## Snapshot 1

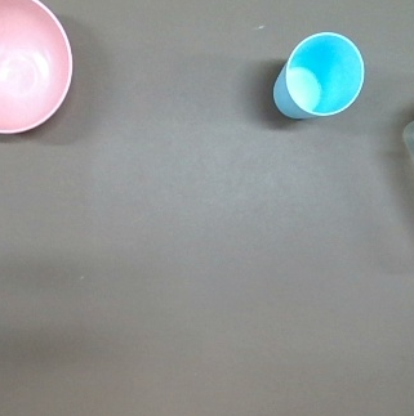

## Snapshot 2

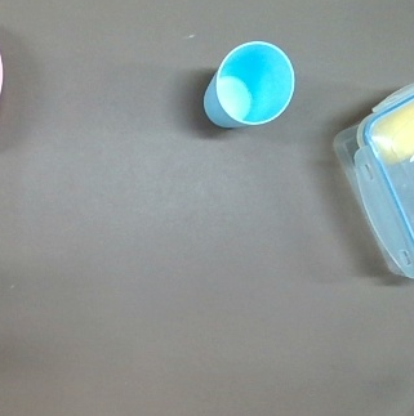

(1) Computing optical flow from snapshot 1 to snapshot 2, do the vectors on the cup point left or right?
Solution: left
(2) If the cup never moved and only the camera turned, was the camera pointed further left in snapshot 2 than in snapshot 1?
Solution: no
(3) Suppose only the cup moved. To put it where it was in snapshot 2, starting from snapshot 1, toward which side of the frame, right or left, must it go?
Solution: left
